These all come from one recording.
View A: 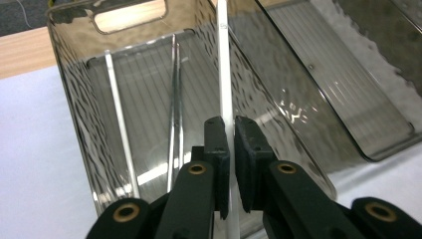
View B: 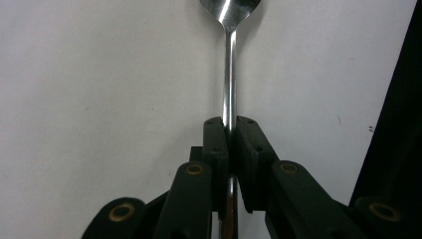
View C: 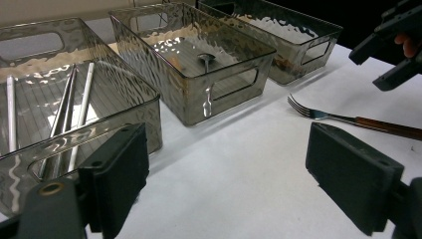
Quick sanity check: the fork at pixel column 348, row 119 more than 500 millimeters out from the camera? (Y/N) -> N
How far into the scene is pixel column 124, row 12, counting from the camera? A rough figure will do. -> roughly 392 millimeters
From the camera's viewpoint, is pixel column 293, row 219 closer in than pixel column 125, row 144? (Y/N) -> N
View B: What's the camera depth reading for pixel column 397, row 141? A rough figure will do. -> roughly 111 millimeters
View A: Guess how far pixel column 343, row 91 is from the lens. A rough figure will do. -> roughly 281 millimeters
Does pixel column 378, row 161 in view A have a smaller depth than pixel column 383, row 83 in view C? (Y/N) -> Y
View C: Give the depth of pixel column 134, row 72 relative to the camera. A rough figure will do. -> roughly 241 millimeters
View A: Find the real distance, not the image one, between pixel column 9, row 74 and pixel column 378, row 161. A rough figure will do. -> roughly 417 millimeters
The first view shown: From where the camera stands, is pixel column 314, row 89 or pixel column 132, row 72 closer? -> pixel column 314, row 89
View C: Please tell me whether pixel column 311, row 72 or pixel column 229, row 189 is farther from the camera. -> pixel column 311, row 72
